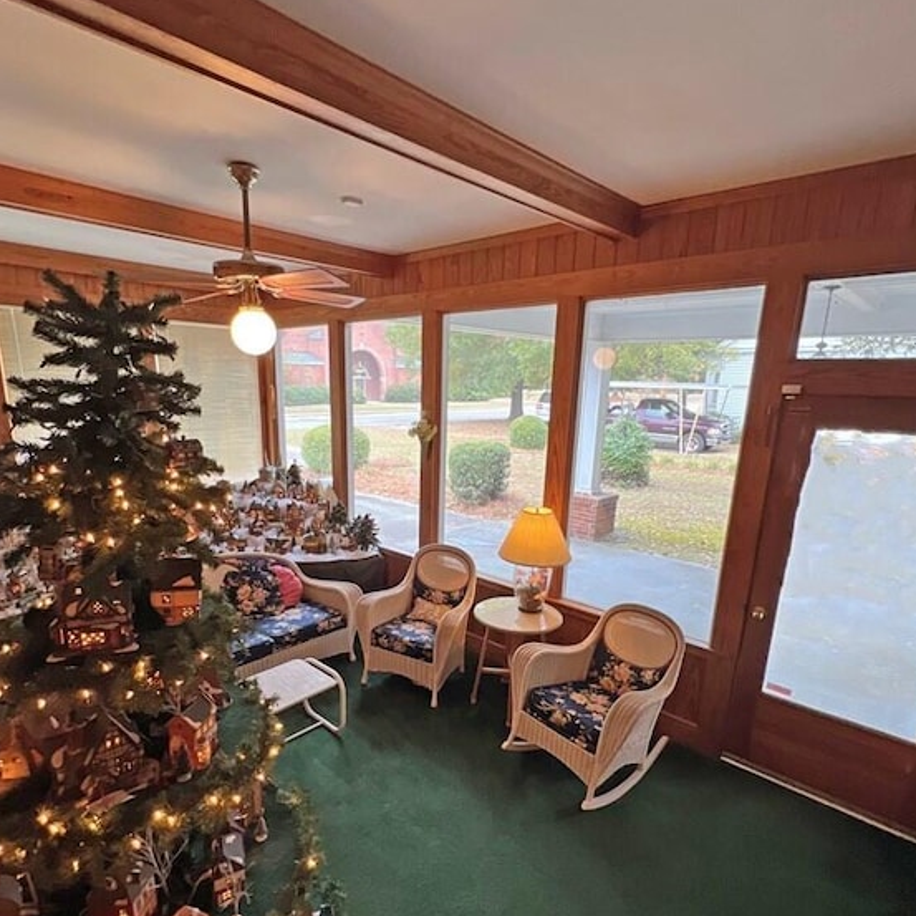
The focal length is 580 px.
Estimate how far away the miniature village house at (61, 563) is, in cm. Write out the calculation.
Endpoints: (59, 538), (59, 582)
Real size ≈ 12.0 cm
Size in pixels = 582 − 538 = 44 px
Distance = focal length × real size / size in pixels = 580 × 12.0 / 44 = 158.2 cm
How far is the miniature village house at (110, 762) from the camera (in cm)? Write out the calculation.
Endpoints: (48, 764), (158, 764)
Real size ≈ 30.4 cm
Size in pixels = 158 − 48 = 110 px
Distance = focal length × real size / size in pixels = 580 × 30.4 / 110 = 160.3 cm
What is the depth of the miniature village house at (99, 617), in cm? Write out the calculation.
Endpoints: (50, 626), (134, 626)
Real size ≈ 22.0 cm
Size in pixels = 134 − 50 = 84 px
Distance = focal length × real size / size in pixels = 580 × 22.0 / 84 = 151.9 cm
